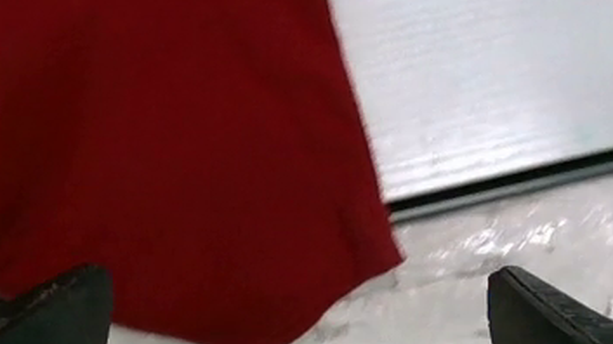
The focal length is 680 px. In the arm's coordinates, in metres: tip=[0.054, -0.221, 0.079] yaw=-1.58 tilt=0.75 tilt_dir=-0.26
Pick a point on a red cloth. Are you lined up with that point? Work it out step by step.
Red cloth: pixel (52, 52)
Spot straight below the gripper: (262, 229)
Error right in the image ≈ -0.056 m
Error up in the image ≈ 0.052 m
Image right, in the arm's axes = (cos(yaw), sin(yaw)) = (cos(-1.58), sin(-1.58)) = (-0.009, -1.000)
Image up, in the arm's axes = (-sin(yaw), cos(yaw)) = (1.000, -0.009)
Move = error right · image right + error up · image up = -0.056 · (-0.009, -1.000) + 0.052 · (1.000, -0.009) = (0.053, 0.056) m
New position = tip + move = (0.054, -0.221) + (0.053, 0.056) = (0.107, -0.165) m
Length of the move = √(0.053² + 0.056²) = 0.077 m
Lined up (within 0.02 m)? 0.077 ≥ 0.02, so no
